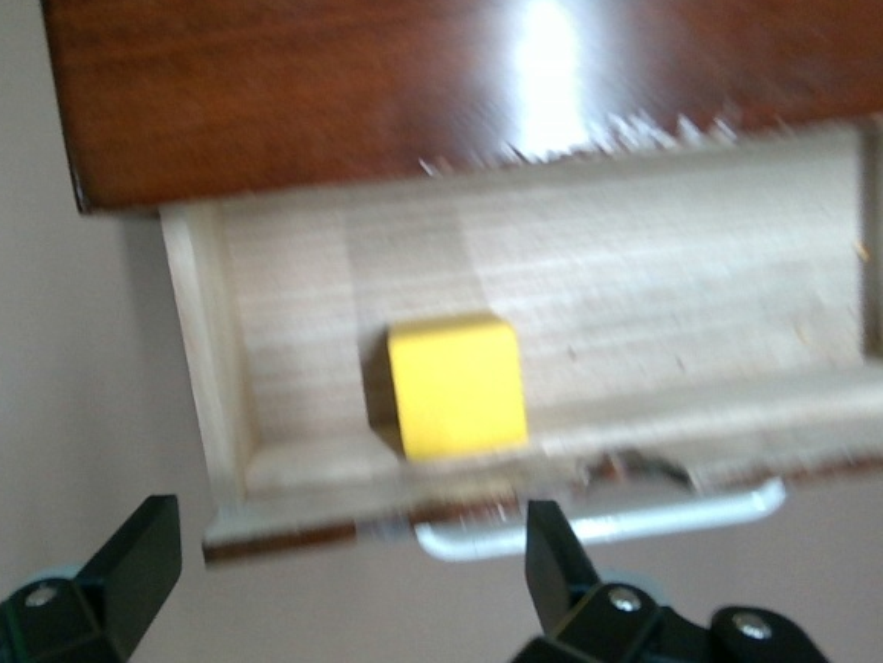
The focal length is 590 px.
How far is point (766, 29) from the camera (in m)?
0.184
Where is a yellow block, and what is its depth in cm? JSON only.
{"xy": [452, 364], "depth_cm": 23.8}
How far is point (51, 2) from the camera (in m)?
0.175
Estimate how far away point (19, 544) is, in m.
0.406
